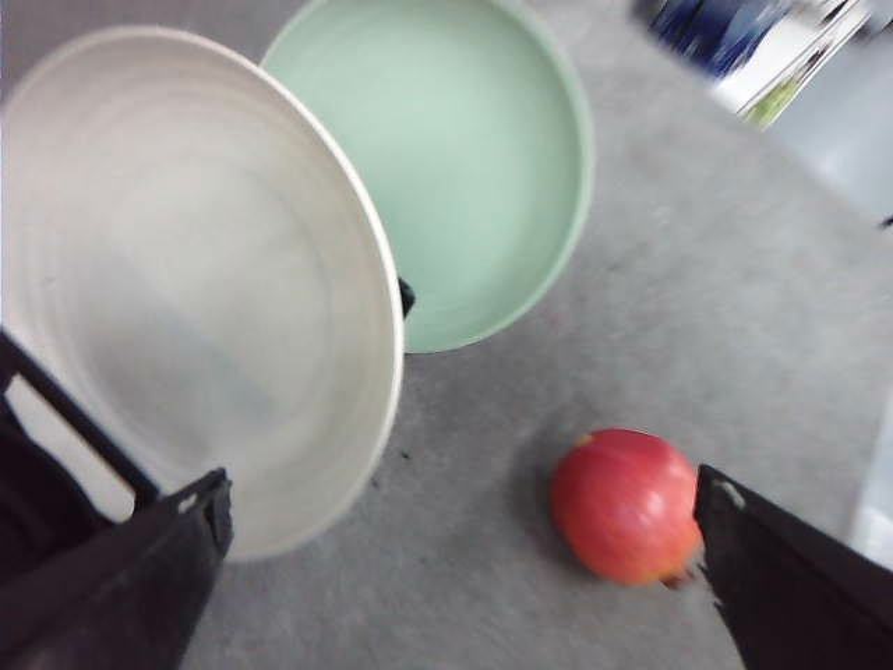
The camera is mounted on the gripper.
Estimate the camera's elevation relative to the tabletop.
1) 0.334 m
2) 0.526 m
1
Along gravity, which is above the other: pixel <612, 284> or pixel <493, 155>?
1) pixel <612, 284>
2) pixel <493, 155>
2
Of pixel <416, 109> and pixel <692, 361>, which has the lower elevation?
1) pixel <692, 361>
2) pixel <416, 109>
1
